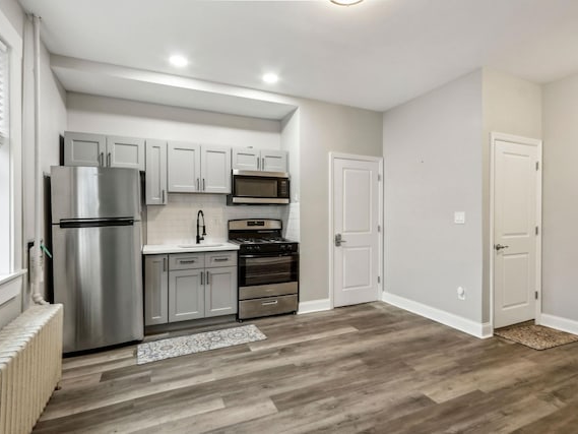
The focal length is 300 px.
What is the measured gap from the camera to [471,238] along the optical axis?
10.6 feet

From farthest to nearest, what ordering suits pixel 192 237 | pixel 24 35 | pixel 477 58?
pixel 192 237 → pixel 477 58 → pixel 24 35

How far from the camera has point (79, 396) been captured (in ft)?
7.09

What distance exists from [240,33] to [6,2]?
158 centimetres

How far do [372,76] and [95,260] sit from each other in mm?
3342

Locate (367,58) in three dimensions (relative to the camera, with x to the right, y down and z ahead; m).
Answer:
(0.76, -1.54, 2.95)

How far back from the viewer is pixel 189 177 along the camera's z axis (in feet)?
12.1

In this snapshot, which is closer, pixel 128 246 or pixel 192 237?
pixel 128 246

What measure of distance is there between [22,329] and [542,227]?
4.90m

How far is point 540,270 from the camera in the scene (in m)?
3.54

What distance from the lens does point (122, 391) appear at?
222cm

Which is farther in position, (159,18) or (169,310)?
(169,310)

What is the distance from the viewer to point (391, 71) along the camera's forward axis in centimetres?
322

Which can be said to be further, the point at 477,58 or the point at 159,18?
the point at 477,58

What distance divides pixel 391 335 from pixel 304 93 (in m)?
3.00

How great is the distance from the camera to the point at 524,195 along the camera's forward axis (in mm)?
3431

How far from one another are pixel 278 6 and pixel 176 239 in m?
2.81

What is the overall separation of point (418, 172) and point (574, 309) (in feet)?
7.29

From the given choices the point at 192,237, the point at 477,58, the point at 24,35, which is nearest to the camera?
the point at 24,35

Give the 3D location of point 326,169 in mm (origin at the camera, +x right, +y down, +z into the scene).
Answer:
(507, -640, 4091)

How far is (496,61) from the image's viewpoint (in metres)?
2.99

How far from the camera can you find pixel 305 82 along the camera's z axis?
11.5 feet

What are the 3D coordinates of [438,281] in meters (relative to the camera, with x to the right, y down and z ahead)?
(1.79, 0.77, 3.62)
